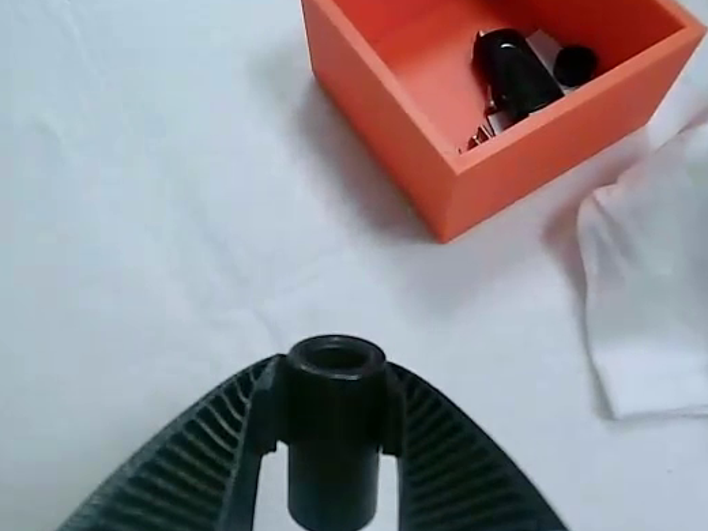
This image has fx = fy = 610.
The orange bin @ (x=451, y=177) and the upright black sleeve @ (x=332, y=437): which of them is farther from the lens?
orange bin
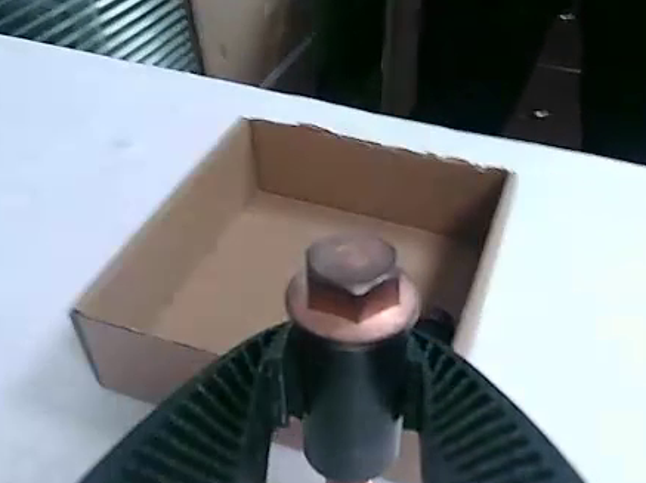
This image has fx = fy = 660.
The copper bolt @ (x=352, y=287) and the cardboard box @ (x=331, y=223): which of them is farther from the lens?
cardboard box
